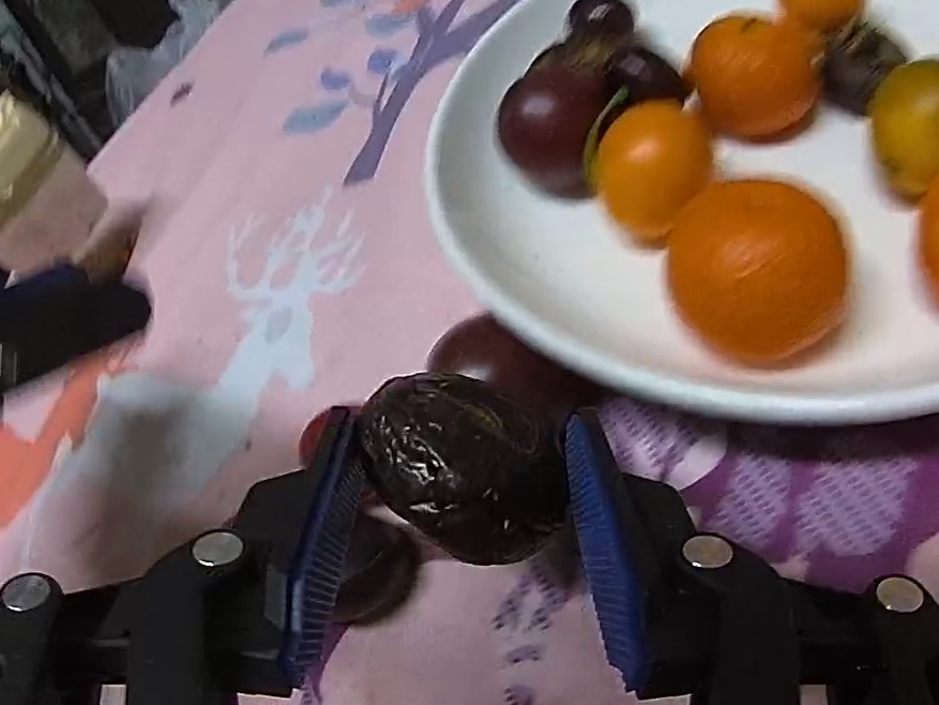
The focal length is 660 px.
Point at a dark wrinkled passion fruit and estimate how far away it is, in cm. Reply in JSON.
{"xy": [464, 460], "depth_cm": 11.2}
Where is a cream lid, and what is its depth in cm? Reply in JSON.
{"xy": [12, 151], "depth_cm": 29.6}
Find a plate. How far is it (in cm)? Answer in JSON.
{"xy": [565, 281], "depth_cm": 19.0}
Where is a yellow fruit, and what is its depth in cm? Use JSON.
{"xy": [928, 111], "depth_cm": 13.6}
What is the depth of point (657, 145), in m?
0.173
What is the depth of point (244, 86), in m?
0.441
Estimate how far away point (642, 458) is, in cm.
15.9
